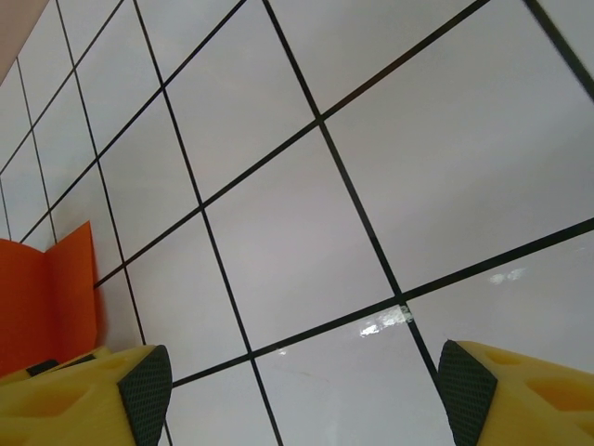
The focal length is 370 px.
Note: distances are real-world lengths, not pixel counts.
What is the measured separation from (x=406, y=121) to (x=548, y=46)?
0.192ft

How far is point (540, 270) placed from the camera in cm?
14.0

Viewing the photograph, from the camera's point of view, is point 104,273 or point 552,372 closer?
point 552,372

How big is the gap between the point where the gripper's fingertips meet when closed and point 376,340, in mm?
93

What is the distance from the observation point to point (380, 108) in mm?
177

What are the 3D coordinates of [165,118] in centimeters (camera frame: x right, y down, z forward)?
(-9.6, -7.9, 26.7)

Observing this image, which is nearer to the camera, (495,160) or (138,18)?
(495,160)

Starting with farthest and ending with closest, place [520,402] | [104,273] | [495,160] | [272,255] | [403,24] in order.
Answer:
[104,273]
[272,255]
[403,24]
[495,160]
[520,402]

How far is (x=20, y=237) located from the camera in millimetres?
404

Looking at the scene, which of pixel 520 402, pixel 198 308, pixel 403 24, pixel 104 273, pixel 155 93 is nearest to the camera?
pixel 520 402

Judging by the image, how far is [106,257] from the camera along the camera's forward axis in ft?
1.008

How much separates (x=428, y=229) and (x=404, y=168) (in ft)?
0.099

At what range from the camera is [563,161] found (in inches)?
5.39

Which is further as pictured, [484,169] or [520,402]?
[484,169]

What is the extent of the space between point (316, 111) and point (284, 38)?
51 mm

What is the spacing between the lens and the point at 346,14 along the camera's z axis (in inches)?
7.39

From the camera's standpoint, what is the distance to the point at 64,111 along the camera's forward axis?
352 mm

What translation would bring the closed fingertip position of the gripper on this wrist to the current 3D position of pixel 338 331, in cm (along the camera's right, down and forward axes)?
(1.9, 1.9, 9.4)

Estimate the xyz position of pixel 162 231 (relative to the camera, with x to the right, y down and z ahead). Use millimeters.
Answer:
(-97, 4, 267)

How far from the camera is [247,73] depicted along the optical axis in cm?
22.4

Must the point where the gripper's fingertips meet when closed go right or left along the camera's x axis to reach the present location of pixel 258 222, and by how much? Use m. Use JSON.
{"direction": "left", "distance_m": 0.025}

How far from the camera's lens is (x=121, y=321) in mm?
294

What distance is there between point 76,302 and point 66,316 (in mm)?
22

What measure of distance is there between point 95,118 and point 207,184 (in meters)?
0.158

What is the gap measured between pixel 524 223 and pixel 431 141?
52mm

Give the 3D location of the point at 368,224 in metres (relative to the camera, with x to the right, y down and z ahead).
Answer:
(0.035, -0.001, 0.180)

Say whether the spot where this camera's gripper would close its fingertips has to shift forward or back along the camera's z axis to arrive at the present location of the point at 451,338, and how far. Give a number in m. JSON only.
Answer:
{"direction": "forward", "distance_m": 0.064}
